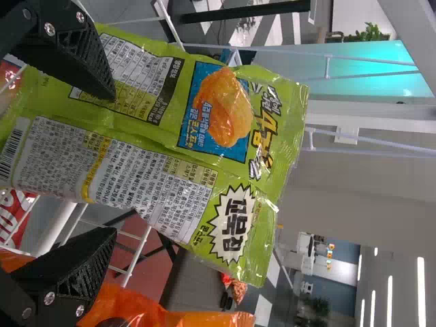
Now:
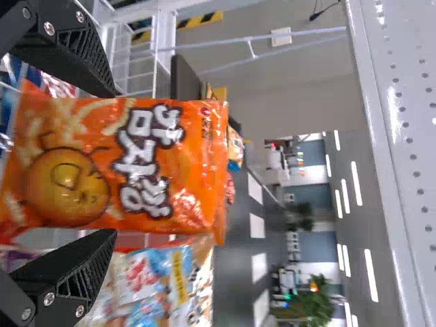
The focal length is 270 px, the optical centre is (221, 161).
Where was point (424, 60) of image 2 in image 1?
out of view
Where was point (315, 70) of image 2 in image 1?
[377, 182]
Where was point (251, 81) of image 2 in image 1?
[301, 171]
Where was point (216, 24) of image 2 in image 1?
hidden
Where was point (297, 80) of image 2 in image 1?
[353, 187]
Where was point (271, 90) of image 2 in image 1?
[321, 187]
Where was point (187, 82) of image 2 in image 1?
hidden
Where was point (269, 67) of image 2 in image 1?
[325, 162]
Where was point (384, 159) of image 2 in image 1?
out of view
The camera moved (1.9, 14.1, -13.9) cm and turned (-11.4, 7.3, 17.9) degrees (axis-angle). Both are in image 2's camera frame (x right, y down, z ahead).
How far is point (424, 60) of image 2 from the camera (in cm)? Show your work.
In image 1: out of view, so can't triangulate
Depth ≈ 26.0 cm
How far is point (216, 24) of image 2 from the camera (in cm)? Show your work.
In image 1: hidden, so can't triangulate
Depth ≈ 185.2 cm
